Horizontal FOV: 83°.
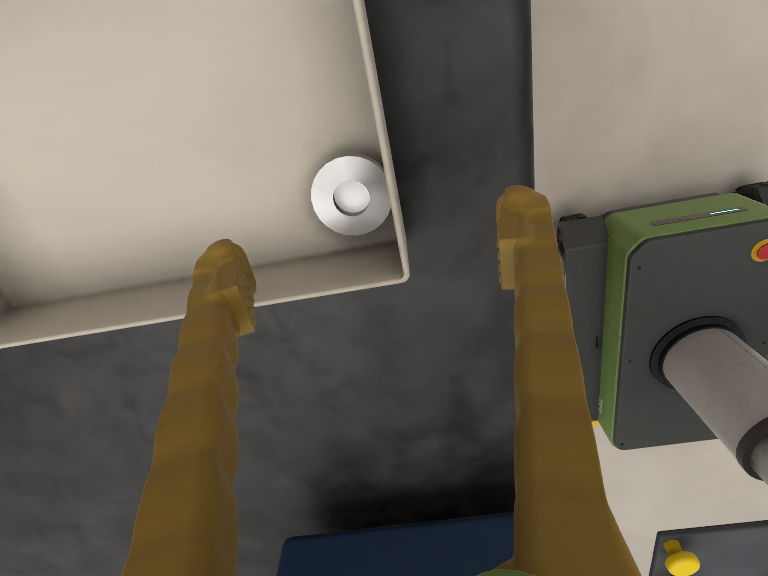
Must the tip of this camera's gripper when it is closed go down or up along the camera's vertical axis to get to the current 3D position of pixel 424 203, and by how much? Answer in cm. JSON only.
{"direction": "up", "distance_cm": 3.0}

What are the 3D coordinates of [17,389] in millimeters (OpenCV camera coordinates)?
(-268, 74, 318)

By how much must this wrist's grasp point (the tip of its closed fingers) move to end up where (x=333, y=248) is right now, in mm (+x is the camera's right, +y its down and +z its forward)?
(-25, -5, 88)

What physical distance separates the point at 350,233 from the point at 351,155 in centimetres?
4.3

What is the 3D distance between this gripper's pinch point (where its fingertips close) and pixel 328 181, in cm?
7.3

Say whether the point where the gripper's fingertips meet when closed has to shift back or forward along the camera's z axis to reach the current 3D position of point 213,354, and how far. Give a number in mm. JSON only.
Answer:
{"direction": "back", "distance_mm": 65}

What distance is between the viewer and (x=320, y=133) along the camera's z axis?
8.99 inches

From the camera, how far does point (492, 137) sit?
0.758ft

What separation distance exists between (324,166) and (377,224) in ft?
0.138

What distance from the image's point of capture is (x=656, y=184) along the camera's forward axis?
101.8cm

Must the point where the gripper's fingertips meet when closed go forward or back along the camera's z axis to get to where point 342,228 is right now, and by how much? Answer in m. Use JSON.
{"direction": "forward", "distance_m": 0.070}

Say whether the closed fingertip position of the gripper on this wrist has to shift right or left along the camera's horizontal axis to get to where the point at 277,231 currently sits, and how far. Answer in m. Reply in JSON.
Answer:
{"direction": "left", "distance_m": 0.058}

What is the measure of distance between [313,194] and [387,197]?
4.0 centimetres

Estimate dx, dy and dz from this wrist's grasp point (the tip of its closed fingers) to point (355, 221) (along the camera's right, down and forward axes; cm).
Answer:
(-1.1, -1.8, 6.8)

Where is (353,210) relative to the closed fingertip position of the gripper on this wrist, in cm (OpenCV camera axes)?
(-1.2, -2.5, 7.0)

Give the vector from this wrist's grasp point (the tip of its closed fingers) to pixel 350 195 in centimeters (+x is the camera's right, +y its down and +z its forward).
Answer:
(-1.3, -3.2, 6.6)

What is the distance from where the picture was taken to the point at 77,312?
0.255 metres

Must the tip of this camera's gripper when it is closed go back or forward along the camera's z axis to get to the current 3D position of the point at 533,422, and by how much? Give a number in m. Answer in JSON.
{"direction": "back", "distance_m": 0.101}

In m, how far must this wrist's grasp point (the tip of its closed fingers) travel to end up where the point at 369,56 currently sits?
0.072

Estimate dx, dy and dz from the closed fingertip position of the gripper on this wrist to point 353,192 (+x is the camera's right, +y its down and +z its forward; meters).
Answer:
(-0.012, -0.034, 0.065)
